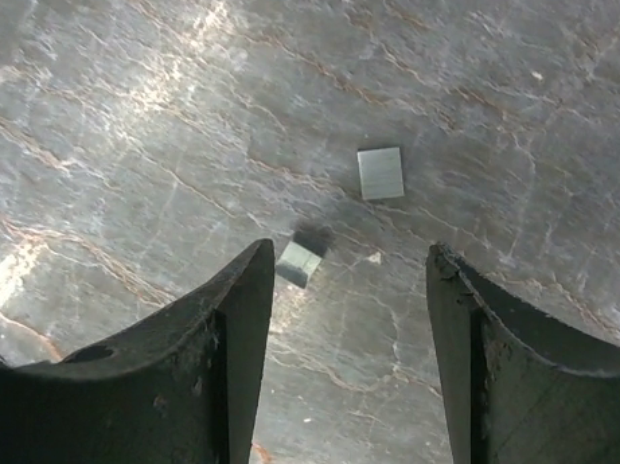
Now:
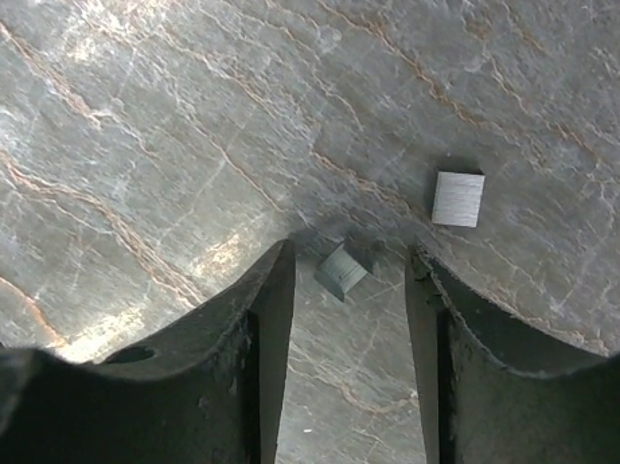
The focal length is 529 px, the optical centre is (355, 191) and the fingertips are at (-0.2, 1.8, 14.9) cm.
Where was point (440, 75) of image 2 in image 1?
[340, 68]
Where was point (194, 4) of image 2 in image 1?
[122, 55]
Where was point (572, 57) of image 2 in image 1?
[451, 25]
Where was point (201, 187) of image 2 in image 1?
[162, 209]
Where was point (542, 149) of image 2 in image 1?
[449, 114]
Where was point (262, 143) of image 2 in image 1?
[204, 160]
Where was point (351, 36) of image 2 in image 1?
[256, 52]
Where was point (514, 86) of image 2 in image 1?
[407, 63]
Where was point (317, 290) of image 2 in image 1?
[282, 283]
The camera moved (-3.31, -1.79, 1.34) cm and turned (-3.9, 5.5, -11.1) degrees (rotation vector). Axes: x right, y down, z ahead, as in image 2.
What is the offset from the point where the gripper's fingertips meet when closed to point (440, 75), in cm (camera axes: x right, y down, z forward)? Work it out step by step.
In image 1: (340, 68)
Lens distortion: small
Without the rotation = (340, 68) rotated by (3.9, -5.5, 11.1) degrees = (317, 23)
Disparity in x = 317 − 440 = -123 px
Pixels from centre = 317 − 355 = -38 px
Depth = (focal length × move right − pixels from centre × move ahead) / disparity = (529 × (-3.31) − (-38) × 1.34) / (-123) = (-1750.99 − (-50.92)) / (-123) = -1700.07 / (-123) = 13.8 cm
Right of the camera = (x − centre x) × depth / focal length = (440 − 355) × 13.8 / 529 = 2.2 cm
Down from the camera = (y − centre y) × depth / focal length = (75 − 191) × 13.8 / 529 = -3.0 cm
From the fingertips = (right, down, depth) − fingertips = (2.2, -3.0, 13.8) − (-0.2, 1.8, 14.9) = (2.4, -4.8, -1.1) cm
Between the fingers? no
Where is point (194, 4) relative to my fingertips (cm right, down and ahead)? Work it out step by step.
In image 1: (122, 55)
Lens distortion: small
Without the rotation = (122, 55) rotated by (3.9, -5.5, 11.1) degrees = (89, -42)
Disparity in x = 89 − 194 = -105 px
Pixels from centre = 89 − 355 = -266 px
Depth = (focal length × move right − pixels from centre × move ahead) / disparity = (529 × (-3.31) − (-266) × 1.34) / (-105) = (-1750.99 − (-356.44)) / (-105) = -1394.55 / (-105) = 13.3 cm
Right of the camera = (x − centre x) × depth / focal length = (194 − 355) × 13.3 / 529 = -4.0 cm
Down from the camera = (y − centre y) × depth / focal length = (4 − 191) × 13.3 / 529 = -4.7 cm
From the fingertips = (right, down, depth) − fingertips = (-4.0, -4.7, 13.3) − (-0.2, 1.8, 14.9) = (-3.8, -6.5, -1.6) cm
Between the fingers? no
